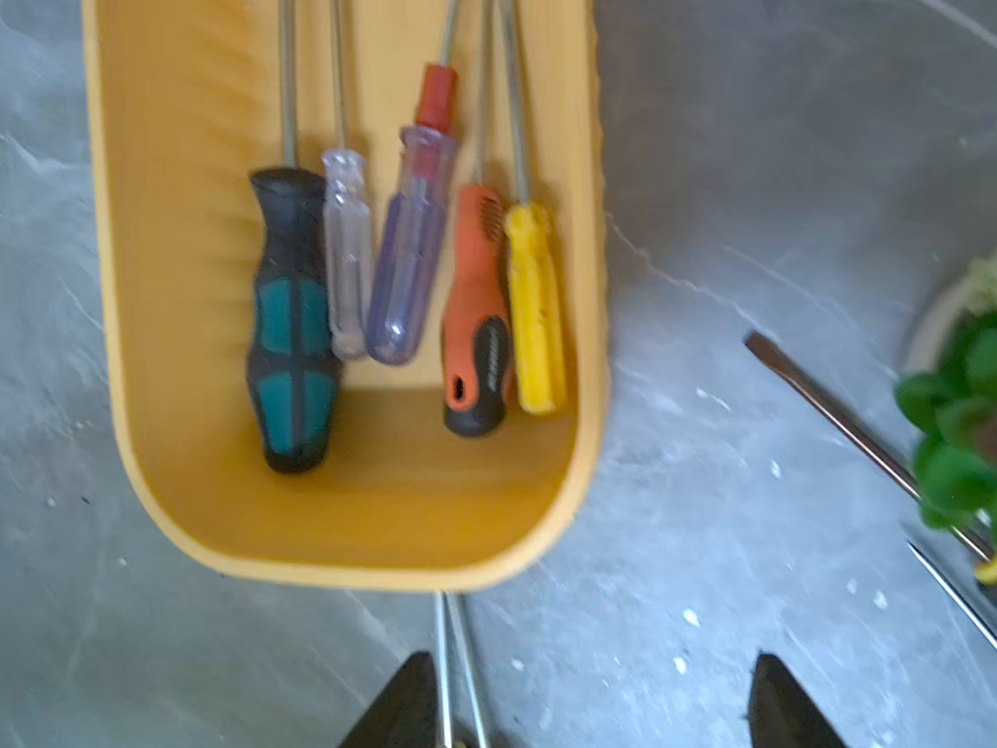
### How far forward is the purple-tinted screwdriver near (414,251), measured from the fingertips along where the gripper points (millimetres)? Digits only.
153

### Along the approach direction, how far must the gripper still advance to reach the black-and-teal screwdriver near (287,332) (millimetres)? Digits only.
139

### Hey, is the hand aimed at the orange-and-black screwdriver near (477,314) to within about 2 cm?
no

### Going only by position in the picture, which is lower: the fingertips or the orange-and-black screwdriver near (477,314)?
the fingertips

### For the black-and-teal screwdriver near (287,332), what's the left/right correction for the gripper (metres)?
left: 0.110

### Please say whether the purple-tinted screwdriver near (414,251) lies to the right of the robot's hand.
no

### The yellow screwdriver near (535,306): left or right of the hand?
left

